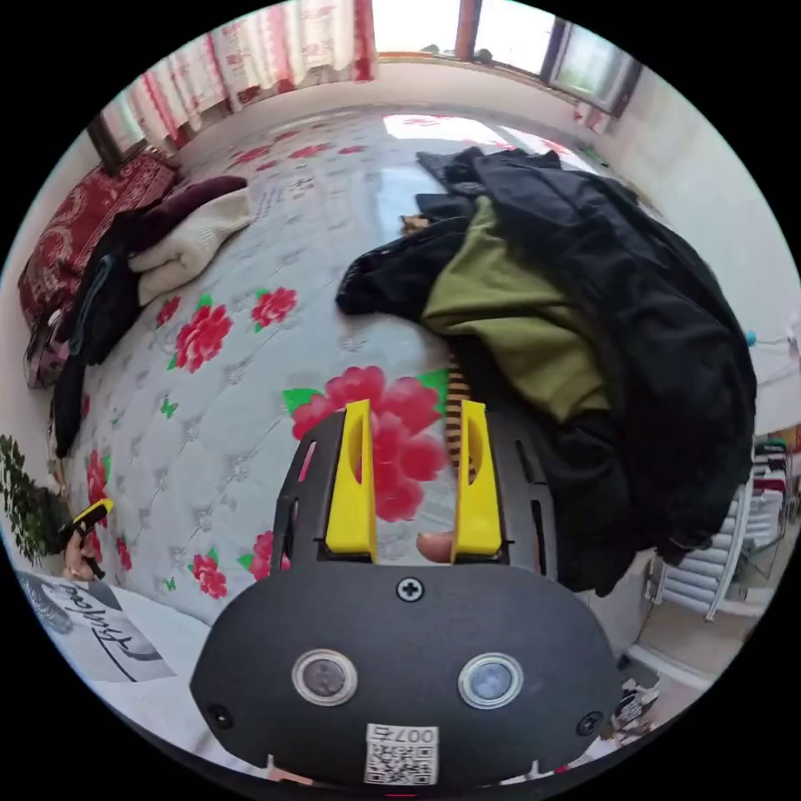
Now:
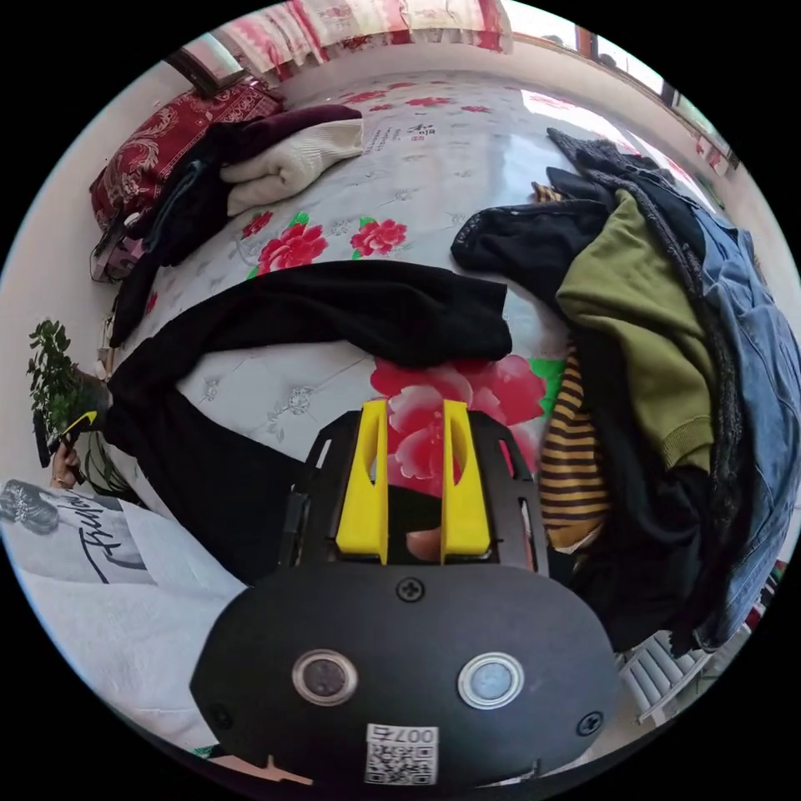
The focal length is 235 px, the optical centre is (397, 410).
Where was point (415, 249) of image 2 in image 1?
[306, 310]
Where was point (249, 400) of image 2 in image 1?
[198, 479]
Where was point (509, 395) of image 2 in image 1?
[408, 411]
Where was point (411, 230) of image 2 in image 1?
[300, 293]
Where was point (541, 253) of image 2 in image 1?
[408, 284]
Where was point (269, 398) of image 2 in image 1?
[214, 473]
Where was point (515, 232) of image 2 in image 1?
[388, 270]
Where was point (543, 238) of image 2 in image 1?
[408, 269]
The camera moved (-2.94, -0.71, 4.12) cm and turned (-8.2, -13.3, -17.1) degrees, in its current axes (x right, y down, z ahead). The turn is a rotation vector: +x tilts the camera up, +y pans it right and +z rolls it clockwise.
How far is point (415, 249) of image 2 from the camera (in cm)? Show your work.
Match in image 1: (306, 310)
Lens distortion: too large to triangulate
Estimated depth ≈ 24.8 cm
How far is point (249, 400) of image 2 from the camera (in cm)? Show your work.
Match in image 1: (198, 479)
Lens distortion: too large to triangulate
Estimated depth ≈ 27.2 cm
